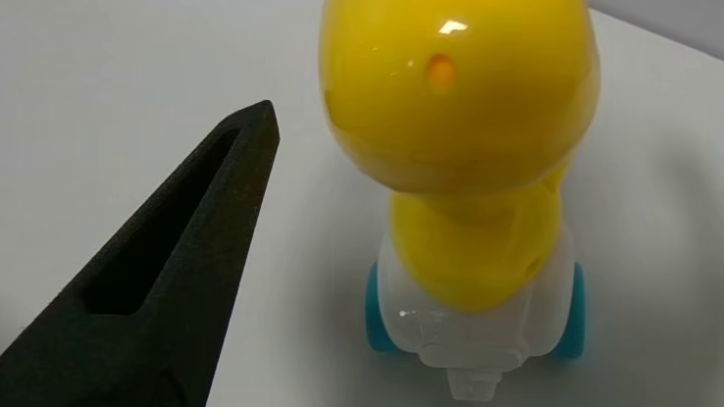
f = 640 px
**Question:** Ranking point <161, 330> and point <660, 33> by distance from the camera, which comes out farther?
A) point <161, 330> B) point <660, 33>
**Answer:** B

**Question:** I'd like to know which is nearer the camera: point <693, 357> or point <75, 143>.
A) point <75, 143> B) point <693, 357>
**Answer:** B

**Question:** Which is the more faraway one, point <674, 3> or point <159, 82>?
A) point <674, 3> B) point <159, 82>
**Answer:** B

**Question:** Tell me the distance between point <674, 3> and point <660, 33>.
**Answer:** 17 millimeters

